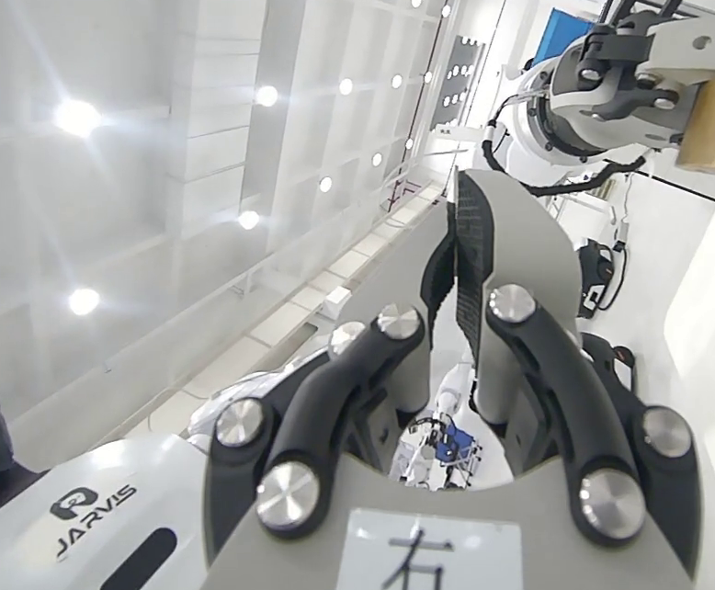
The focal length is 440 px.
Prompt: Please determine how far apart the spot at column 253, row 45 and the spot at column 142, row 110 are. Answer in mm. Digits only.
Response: 1142

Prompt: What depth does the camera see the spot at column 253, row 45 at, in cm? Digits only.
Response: 386.3

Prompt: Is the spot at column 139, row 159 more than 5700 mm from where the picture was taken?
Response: No

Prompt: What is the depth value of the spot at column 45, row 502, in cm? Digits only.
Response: 45.5

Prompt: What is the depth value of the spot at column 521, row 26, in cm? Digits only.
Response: 578.5

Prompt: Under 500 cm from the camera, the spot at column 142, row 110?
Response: Yes

